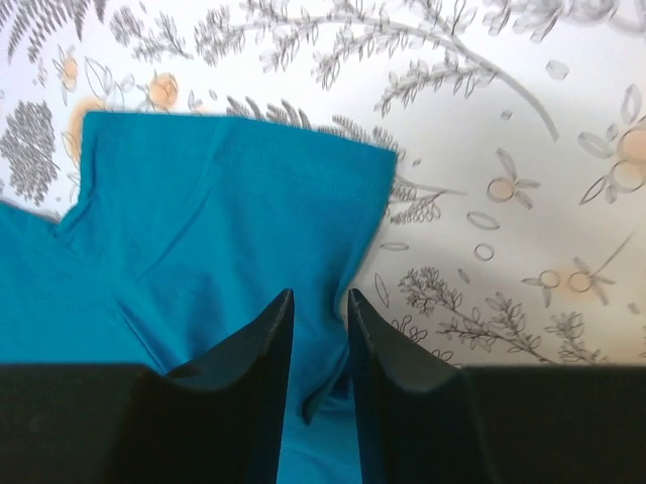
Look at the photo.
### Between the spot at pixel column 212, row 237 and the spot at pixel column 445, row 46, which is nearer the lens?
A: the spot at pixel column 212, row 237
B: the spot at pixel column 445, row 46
B

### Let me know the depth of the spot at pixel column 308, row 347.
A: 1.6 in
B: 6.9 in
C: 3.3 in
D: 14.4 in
B

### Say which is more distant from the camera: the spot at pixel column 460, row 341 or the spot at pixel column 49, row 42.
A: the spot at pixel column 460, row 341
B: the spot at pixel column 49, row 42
B

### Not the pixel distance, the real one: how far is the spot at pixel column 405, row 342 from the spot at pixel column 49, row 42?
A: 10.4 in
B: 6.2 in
A

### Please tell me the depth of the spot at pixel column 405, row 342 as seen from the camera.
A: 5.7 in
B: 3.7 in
B

